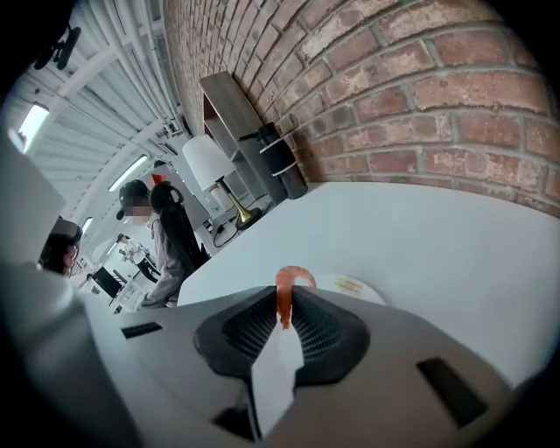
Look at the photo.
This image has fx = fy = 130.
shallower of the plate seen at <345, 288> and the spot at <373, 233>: The plate seen at <345, 288>
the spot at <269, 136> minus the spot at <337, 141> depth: 0.052 metres
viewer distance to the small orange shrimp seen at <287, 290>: 0.102 metres
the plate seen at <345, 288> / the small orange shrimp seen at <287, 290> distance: 0.080 metres
